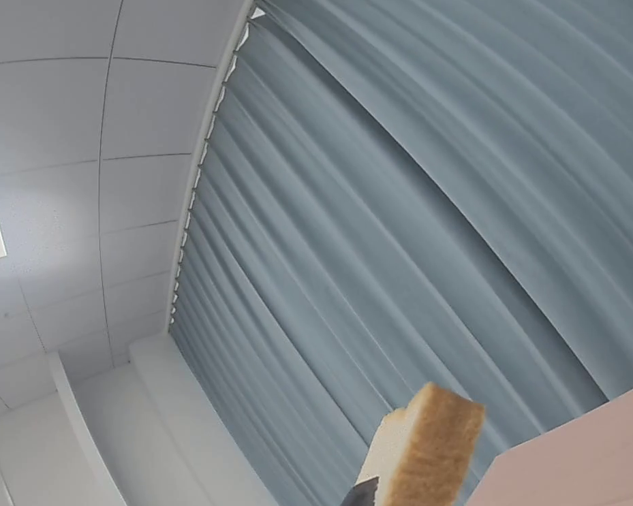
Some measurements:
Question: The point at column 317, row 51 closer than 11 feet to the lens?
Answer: Yes.

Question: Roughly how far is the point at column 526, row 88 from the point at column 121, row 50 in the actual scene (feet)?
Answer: 5.7 feet.

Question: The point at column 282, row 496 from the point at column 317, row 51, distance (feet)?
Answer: 10.4 feet.

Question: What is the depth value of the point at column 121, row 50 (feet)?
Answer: 5.1 feet.

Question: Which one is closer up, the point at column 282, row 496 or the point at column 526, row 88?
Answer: The point at column 526, row 88.

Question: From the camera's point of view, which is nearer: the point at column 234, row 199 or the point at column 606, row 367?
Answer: The point at column 606, row 367.

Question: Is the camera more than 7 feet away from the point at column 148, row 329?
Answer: Yes.

